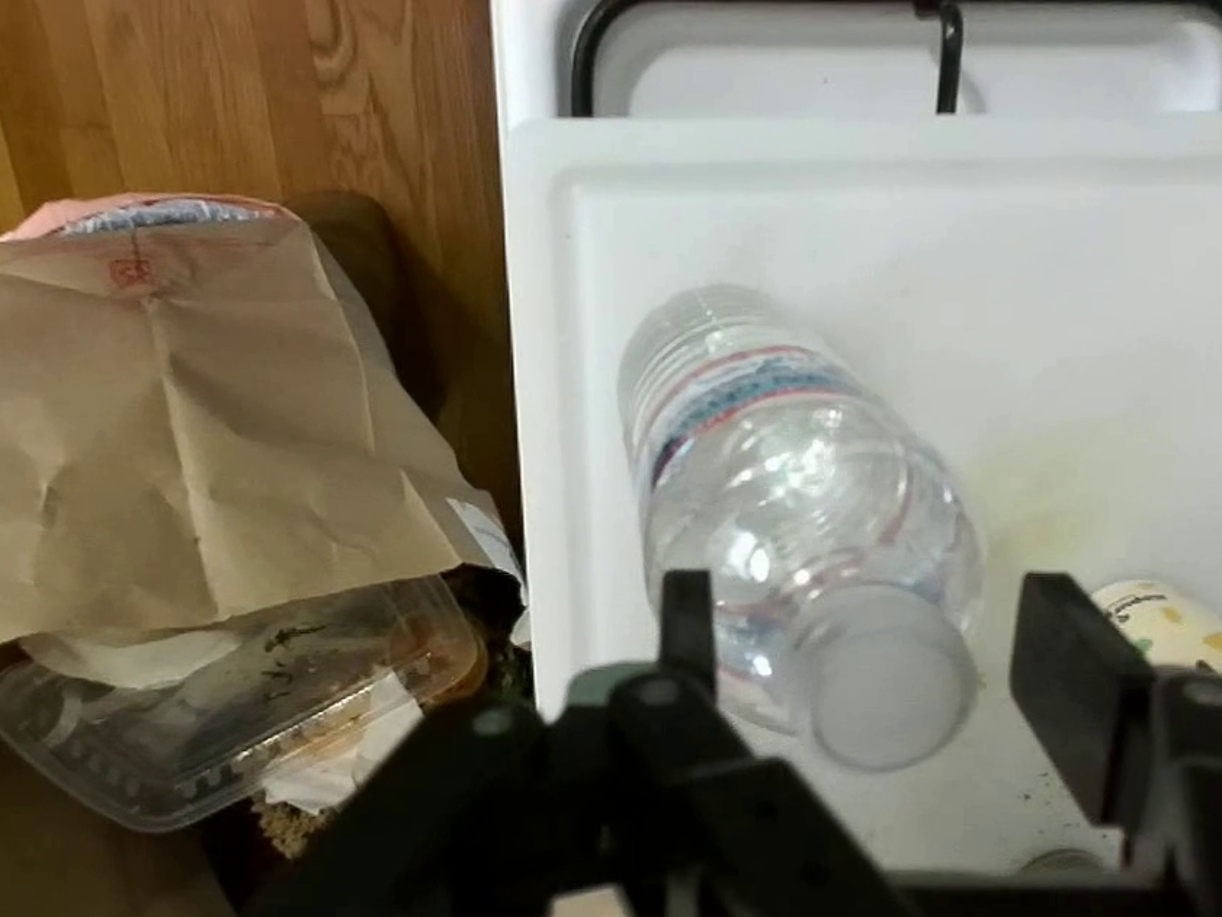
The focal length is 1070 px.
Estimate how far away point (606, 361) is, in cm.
33.4
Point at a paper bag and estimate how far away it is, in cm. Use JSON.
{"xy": [173, 462], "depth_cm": 50.7}
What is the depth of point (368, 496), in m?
0.538
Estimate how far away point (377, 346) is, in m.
0.670
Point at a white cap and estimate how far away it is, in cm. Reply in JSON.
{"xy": [884, 680], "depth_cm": 15.4}
